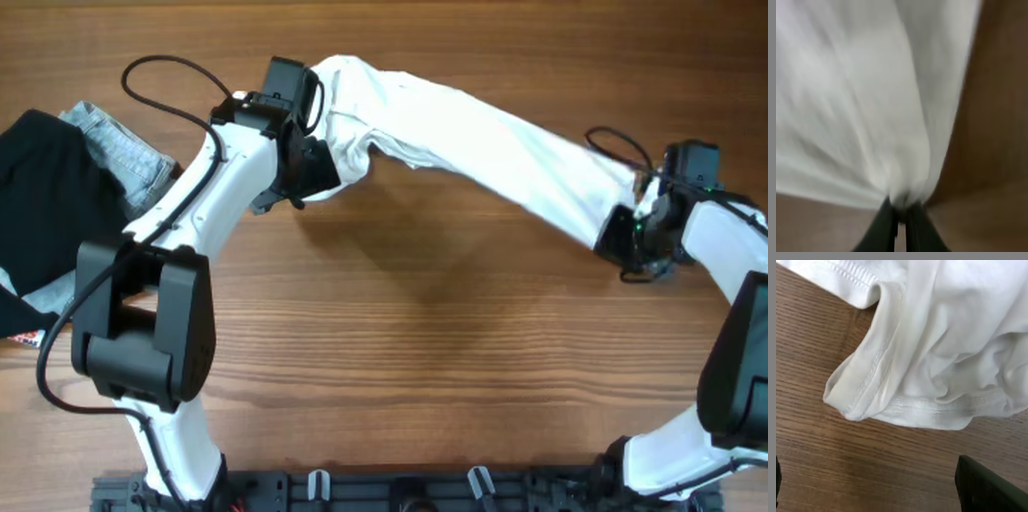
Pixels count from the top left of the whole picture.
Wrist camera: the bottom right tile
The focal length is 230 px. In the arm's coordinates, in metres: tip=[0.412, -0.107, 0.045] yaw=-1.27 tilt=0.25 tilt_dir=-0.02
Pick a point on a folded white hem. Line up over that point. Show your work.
Folded white hem: pixel (925, 412)
Going straight down, the gripper lands at: (861, 418)
Error right in the image ≈ 0.040 m
Error up in the image ≈ 0.007 m
Image right, in the arm's axes = (cos(yaw), sin(yaw)) = (cos(-1.27), sin(-1.27)) = (0.296, -0.955)
Image up, in the arm's axes = (-sin(yaw), cos(yaw)) = (0.955, 0.296)
Move = error right × image right + error up × image up = 0.040 × (0.296, -0.955) + 0.007 × (0.955, 0.296) = (0.019, -0.036) m
Goal = tip + move = (0.412, -0.107) + (0.019, -0.036) = (0.431, -0.143) m
Distance to move = √(0.019² + (-0.036)²) = 0.041 m
Lined up before the move (within 0.02 m)? 0.041 ≥ 0.02, so no
